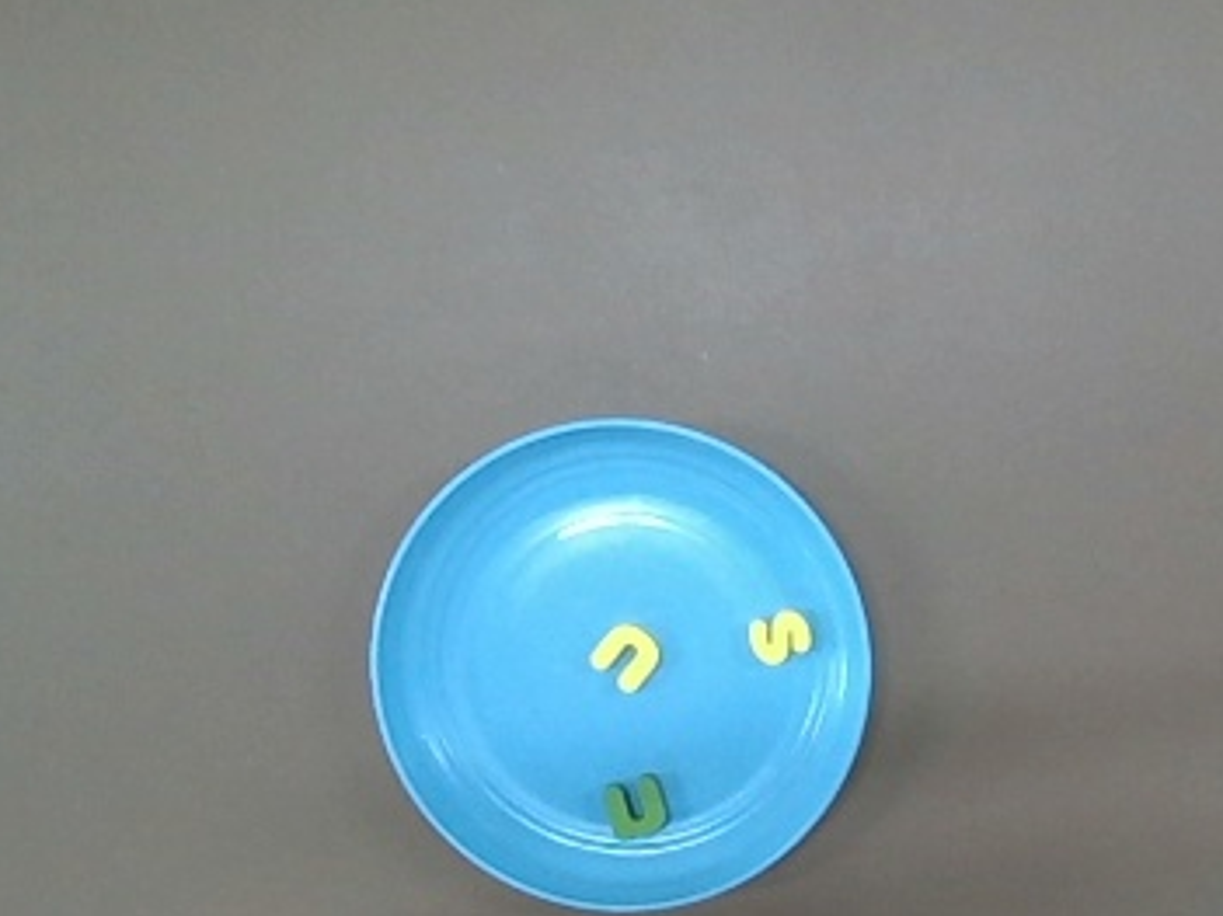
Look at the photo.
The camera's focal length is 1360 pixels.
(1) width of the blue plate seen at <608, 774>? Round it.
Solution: Best guess: 0.20m.
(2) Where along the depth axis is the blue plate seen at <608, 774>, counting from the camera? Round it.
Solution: It's roughly 0.55m from the lens.
